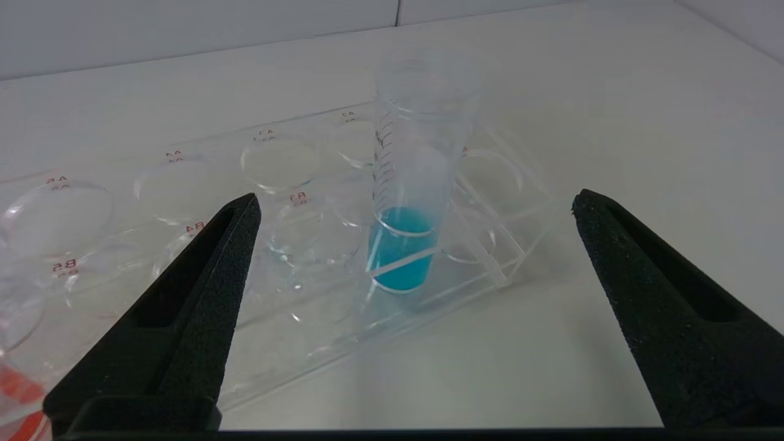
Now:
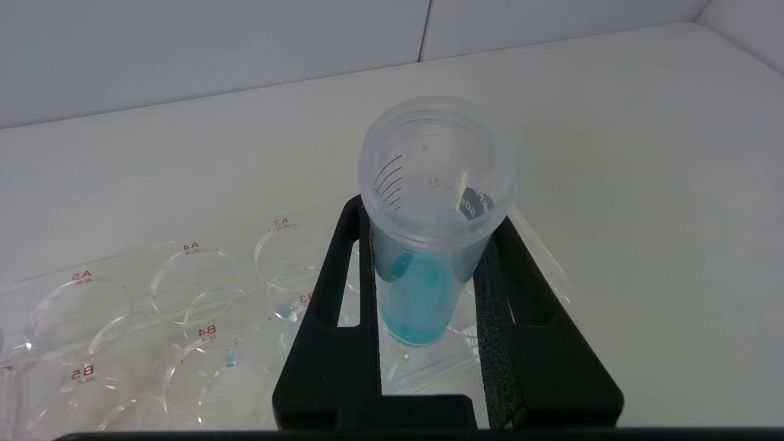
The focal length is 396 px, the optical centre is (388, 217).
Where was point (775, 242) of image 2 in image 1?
[717, 177]
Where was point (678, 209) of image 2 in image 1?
[630, 152]
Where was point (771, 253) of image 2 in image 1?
[714, 186]
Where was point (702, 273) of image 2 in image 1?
[655, 206]
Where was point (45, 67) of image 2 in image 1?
out of view
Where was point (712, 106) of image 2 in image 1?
[653, 63]
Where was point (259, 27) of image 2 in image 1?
out of view
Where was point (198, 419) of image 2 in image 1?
hidden
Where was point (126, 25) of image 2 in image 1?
out of view
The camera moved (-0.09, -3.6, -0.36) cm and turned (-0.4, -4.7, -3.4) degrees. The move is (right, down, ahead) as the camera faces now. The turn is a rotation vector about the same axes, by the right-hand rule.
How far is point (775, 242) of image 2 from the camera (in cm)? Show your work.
Same point in image 1: (717, 177)
Lens distortion: small
With the camera's turn undone = (717, 177) rotated by (0.4, 4.7, 3.4) degrees = (778, 193)
Shift in y = 193 - 242 = -49 px
Pixels from centre = 193 - 217 = -24 px
Depth = (focal length * move down - pixels from centre * move ahead) / shift = (396 * (-3.6) - (-24) * (-0.36)) / (-49) = (-1425.6 - 8.64) / (-49) = -1434.24 / (-49) = 29.3 cm
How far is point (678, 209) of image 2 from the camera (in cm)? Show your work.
Same point in image 1: (630, 152)
Lens distortion: small
With the camera's turn undone = (630, 152) rotated by (0.4, 4.7, 3.4) degrees = (681, 162)
Shift in y = 162 - 209 = -47 px
Pixels from centre = 162 - 217 = -55 px
Depth = (focal length * move down - pixels from centre * move ahead) / shift = (396 * (-3.6) - (-55) * (-0.36)) / (-47) = (-1425.6 - 19.8) / (-47) = -1445.4 / (-47) = 30.8 cm
